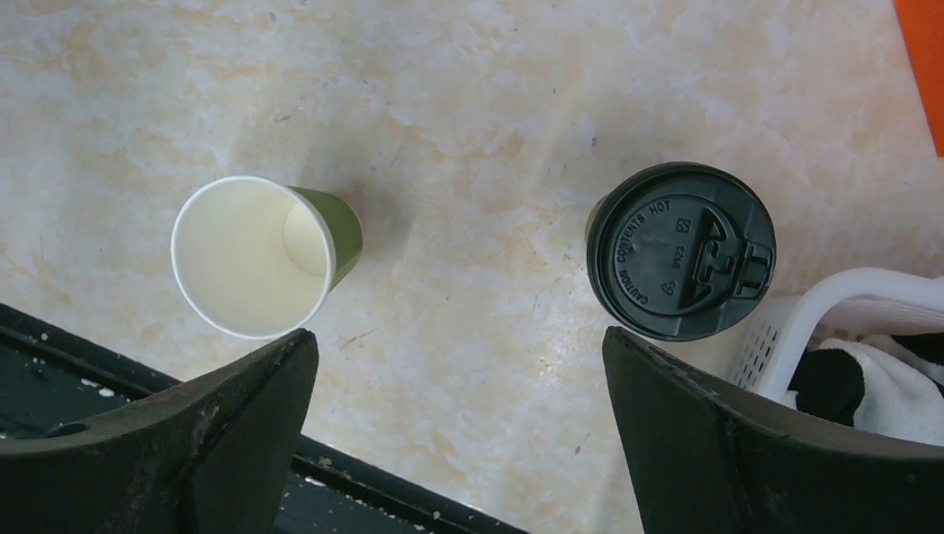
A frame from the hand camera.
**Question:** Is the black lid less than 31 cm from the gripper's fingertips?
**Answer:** Yes

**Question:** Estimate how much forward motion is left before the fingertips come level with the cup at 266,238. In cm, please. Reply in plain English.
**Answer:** It's 16.5 cm.

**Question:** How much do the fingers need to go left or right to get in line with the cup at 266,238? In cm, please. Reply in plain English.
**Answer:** 14.6 cm to the left to line up with the cup at 266,238.

